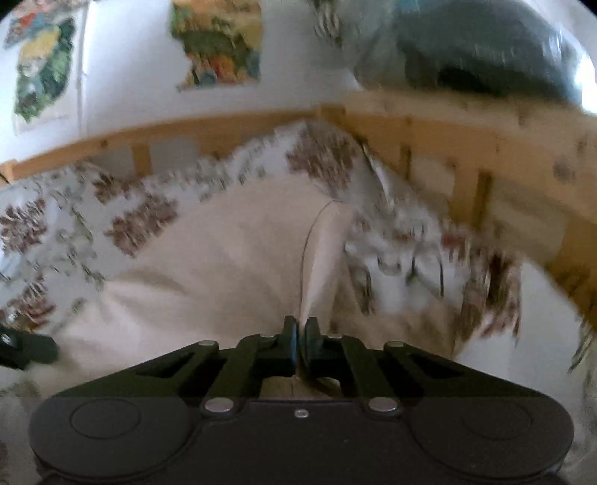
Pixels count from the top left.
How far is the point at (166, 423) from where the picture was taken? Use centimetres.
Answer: 4.8 centimetres
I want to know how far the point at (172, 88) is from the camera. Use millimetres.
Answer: 614 millimetres
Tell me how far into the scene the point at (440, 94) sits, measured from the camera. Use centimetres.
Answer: 36.0 centimetres
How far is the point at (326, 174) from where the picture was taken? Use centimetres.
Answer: 50.7 centimetres
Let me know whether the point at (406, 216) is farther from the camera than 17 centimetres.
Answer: yep
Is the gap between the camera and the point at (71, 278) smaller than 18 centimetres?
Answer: nope
